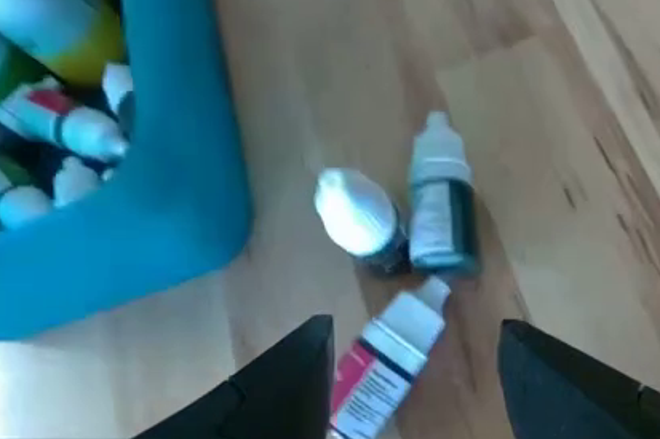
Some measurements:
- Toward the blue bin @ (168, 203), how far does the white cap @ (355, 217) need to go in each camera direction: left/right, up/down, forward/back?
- Left: 50 millimetres, then up: 5 millimetres, then forward: 11 millimetres
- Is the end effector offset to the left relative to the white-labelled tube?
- No
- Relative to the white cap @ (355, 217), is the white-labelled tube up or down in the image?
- Down
